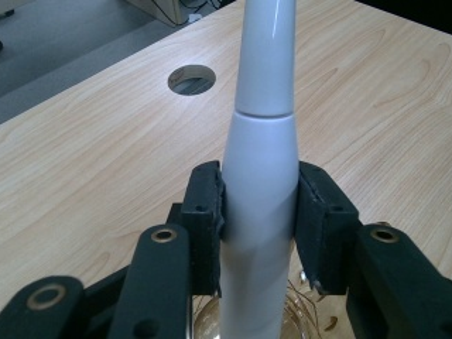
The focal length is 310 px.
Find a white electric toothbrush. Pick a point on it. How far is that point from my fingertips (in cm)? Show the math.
Where the fingertips would meet: pixel (250, 189), depth: about 11.4 cm
White electric toothbrush: pixel (260, 161), depth: about 8.6 cm
Ahead = object depth - fingertip depth = 8.6 - 11.4 = -2.8 cm
Right of the fingertips: about 0.0 cm
Down from the fingertips: about -1.0 cm
Distance = sqrt(ahead^2 + right^2 + down^2) = sqrt((-2.8)^2 + 0.0^2 + (-1.0)^2) = 3.0 cm
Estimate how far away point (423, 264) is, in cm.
6.0
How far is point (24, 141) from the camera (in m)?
0.275
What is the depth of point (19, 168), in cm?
25.6
